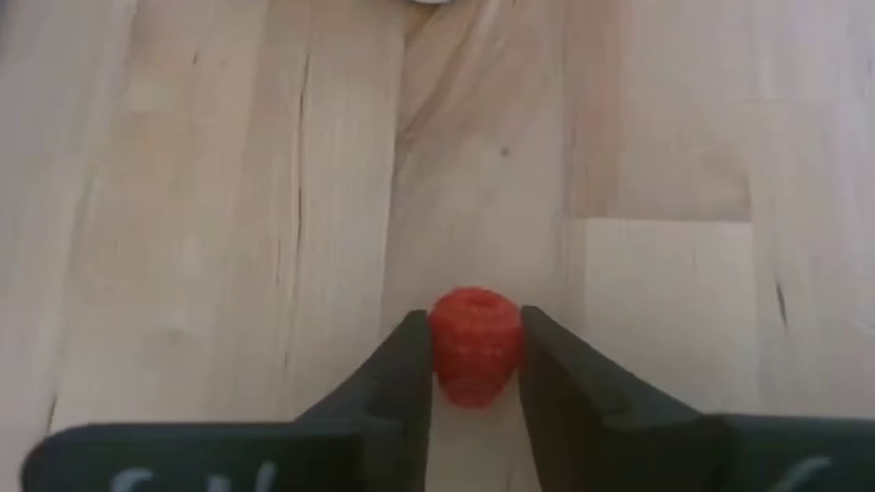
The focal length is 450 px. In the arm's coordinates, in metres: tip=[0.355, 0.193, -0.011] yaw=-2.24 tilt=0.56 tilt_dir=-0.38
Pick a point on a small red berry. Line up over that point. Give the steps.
Small red berry: at (476, 340)
Going straight down, the gripper lands at: (476, 324)
Offset right in the picture ≈ 0.001 m
Offset up in the picture ≈ -0.003 m
Picture right, in the arm's axes = (cos(yaw), sin(yaw)) = (cos(-2.24), sin(-2.24)) = (-0.620, -0.784)
Picture up, in the arm's axes = (-sin(yaw), cos(yaw)) = (0.784, -0.620)
Move = offset right × picture right + offset up × picture up = 0.001 × (-0.620, -0.784) + (-0.003) × (0.784, -0.620) = (-0.003, 0.001) m
Target = tip + move = (0.355, 0.193) + (-0.003, 0.001) = (0.352, 0.194) m
Distance to move = √((-0.003)² + 0.001²) = 0.003 m
Already lined up (within 0.02 m)? 0.003 < 0.02, so yes
